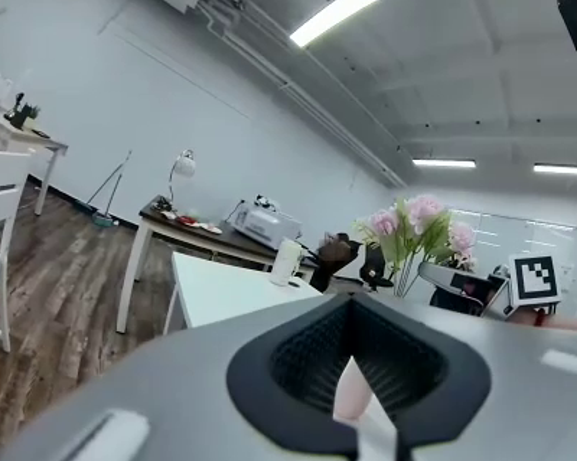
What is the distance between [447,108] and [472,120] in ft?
1.80

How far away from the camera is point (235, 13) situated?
203.3cm

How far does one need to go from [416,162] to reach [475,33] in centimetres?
247.6

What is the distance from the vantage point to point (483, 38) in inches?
48.93

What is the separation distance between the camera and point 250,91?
3.13 metres

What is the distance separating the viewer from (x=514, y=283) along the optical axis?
165 millimetres

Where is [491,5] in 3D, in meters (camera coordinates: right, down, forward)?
(1.977, -2.370, 0.846)

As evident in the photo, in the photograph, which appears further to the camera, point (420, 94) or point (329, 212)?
point (329, 212)

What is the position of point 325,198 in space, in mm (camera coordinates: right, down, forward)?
(718, -643, 4303)

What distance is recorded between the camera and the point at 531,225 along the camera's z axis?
8.186 feet

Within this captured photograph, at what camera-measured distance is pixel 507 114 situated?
6.651 ft

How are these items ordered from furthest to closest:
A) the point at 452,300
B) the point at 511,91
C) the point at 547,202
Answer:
1. the point at 547,202
2. the point at 511,91
3. the point at 452,300

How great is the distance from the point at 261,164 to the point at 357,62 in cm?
239.8

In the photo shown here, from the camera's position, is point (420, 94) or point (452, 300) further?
point (420, 94)

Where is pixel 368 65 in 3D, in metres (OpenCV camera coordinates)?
(1.201, -2.757, 2.804)

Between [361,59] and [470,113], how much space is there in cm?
222.0

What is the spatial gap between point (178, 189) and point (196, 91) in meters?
1.41

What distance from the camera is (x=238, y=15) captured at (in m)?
2.06

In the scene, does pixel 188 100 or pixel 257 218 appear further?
pixel 188 100

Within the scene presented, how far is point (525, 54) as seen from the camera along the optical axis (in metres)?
1.04

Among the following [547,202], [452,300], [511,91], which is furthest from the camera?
[547,202]

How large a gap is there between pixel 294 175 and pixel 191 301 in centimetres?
352.5

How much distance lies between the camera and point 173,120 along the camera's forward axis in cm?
277.2
